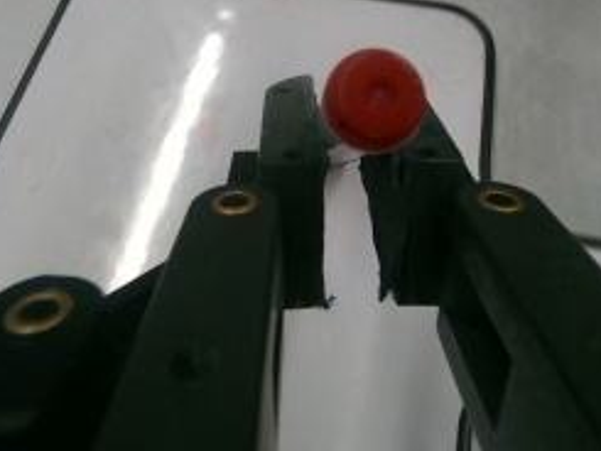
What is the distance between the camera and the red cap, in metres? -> 0.08 m
